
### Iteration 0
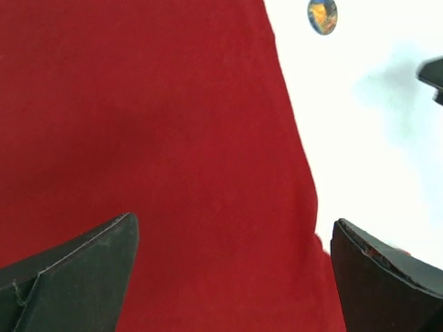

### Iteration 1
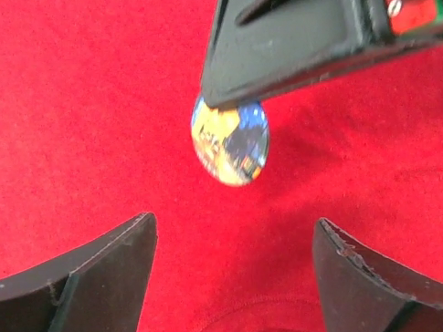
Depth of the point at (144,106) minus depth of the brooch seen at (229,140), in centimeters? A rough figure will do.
My estimate is 12 centimetres.
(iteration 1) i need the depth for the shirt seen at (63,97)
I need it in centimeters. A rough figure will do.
28 centimetres from the camera.
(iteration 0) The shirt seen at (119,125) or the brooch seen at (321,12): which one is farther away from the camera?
The brooch is the farther one.
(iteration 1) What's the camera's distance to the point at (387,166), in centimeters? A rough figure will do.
24 centimetres.
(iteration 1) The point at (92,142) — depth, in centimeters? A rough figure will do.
Close to 27 centimetres.
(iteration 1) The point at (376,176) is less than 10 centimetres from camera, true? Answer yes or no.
no
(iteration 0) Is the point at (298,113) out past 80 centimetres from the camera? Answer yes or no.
no
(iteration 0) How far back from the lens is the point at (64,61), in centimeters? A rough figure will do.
27 centimetres.
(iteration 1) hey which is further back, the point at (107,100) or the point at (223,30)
Farther: the point at (107,100)
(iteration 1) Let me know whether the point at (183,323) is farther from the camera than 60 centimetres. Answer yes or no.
no
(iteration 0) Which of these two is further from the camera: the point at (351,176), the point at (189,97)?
I think the point at (351,176).
